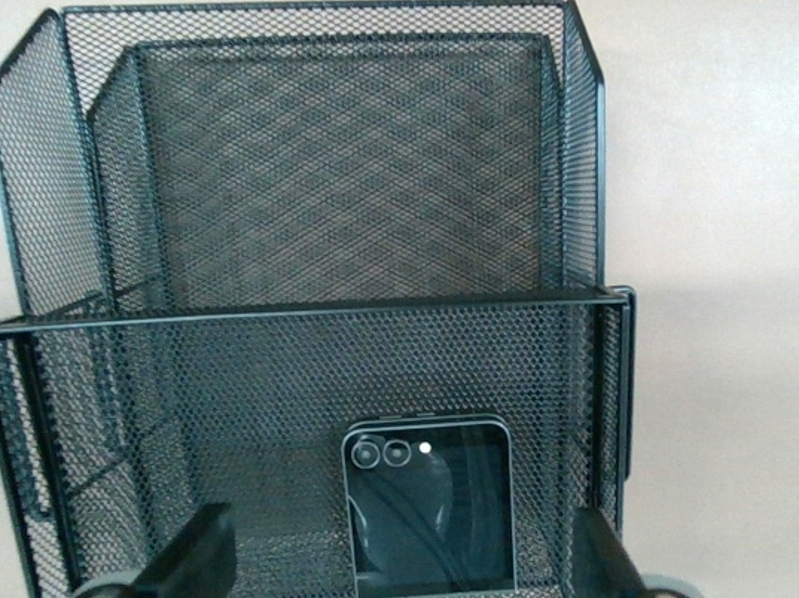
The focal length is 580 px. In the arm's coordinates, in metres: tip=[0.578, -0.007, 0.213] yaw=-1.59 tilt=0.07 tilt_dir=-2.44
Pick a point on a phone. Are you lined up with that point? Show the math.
Phone: pixel (429, 479)
Where the gripper would land: (411, 422)
Gap right in the picture ≈ 0.007 m
Gap up in the picture ≈ -0.026 m
Picture right, in the arm's axes = (cos(yaw), sin(yaw)) = (cos(-1.59), sin(-1.59)) = (-0.019, -1.000)
Picture up, in the arm's axes = (-sin(yaw), cos(yaw)) = (1.000, -0.019)
Move = gap right × picture right + gap up × picture up = 0.007 × (-0.019, -1.000) + (-0.026) × (1.000, -0.019) = (-0.026, -0.007) m
Goal = tip + move = (0.578, -0.007) + (-0.026, -0.007) = (0.552, -0.014) m
Distance to move = √((-0.026)² + (-0.007)²) = 0.027 m
Lined up (within 0.02 m)? 0.027 ≥ 0.02, so no
